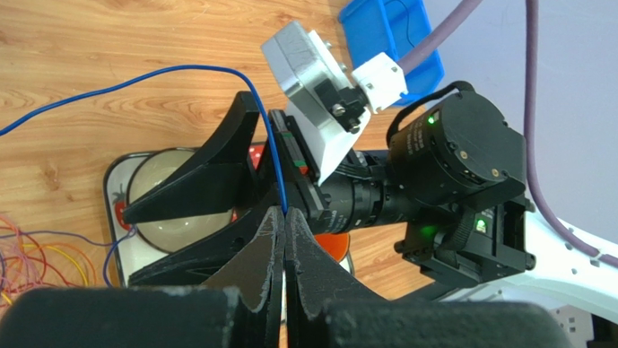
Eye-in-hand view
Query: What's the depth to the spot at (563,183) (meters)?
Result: 0.793 meters
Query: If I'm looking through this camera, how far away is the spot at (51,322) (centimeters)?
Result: 3.0 centimeters
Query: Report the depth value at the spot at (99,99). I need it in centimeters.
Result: 48.6 centimeters
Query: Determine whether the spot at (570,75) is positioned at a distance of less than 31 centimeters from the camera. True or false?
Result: false
